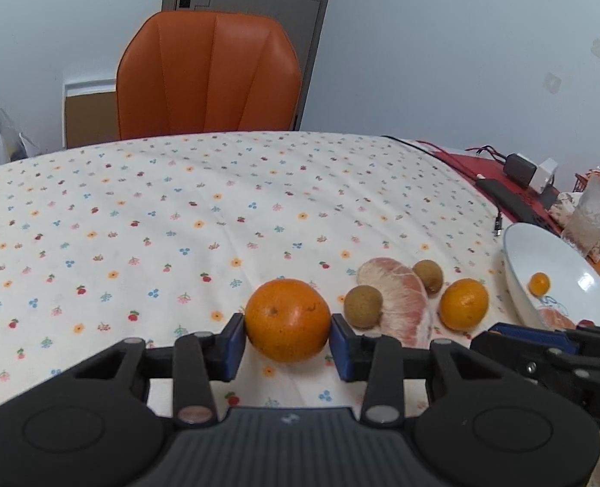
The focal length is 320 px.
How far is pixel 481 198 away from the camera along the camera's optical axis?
1.327ft

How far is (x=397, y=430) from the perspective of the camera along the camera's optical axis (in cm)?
5.6

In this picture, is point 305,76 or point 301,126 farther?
point 301,126

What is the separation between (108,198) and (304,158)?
0.226m

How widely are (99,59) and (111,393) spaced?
5.756ft

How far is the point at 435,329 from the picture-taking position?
214 mm

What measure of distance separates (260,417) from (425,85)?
1.246 meters

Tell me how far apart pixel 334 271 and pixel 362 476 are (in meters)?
0.198

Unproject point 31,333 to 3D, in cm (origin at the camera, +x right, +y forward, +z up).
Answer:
(-16.6, 14.0, -5.6)

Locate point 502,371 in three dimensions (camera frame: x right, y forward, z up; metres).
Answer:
(0.057, 0.071, -0.035)

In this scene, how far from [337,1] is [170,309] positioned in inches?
71.00

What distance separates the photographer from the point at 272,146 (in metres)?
0.385

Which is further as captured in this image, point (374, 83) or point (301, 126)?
point (301, 126)

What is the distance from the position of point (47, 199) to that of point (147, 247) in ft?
0.445

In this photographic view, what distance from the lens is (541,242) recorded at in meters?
0.299

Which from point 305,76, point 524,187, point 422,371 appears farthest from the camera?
point 305,76

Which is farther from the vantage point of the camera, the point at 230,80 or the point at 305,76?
the point at 305,76

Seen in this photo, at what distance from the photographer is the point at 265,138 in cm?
40.5

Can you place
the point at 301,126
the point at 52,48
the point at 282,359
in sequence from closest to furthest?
1. the point at 282,359
2. the point at 52,48
3. the point at 301,126

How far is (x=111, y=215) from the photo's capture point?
0.233m

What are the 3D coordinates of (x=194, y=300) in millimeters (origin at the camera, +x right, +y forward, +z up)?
(-66, 193, -36)

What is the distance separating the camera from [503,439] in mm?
45

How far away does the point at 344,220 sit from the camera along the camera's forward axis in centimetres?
28.1
